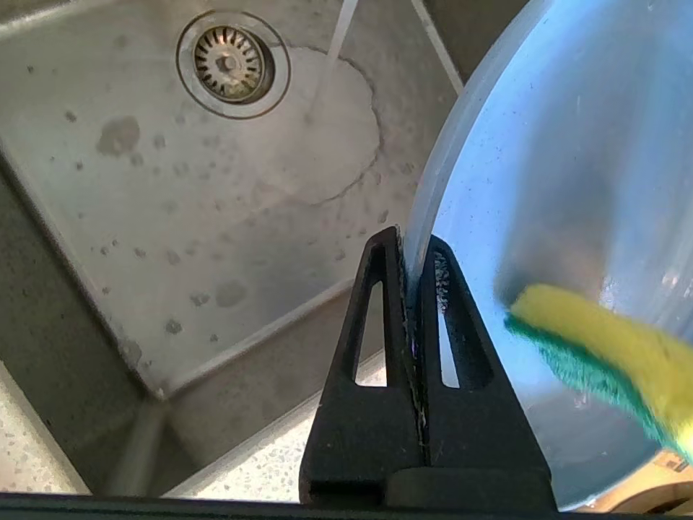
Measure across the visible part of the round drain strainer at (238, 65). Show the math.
Real size ≈ 8.1 cm
Endpoints: (196, 65), (273, 65)
Apparent size = 273 − 196 = 77 px
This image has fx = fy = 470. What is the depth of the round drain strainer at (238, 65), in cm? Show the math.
Distance from the camera = focal length × real size / apparent size = 470 × 8.1 / 77 = 49.4 cm
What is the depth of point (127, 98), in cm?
46.8
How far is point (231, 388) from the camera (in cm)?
44.1
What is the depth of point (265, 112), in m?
0.51
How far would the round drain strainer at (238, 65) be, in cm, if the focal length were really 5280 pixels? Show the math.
Distance from the camera = focal length × real size / apparent size = 5280 × 8.1 / 77 = 555.4 cm
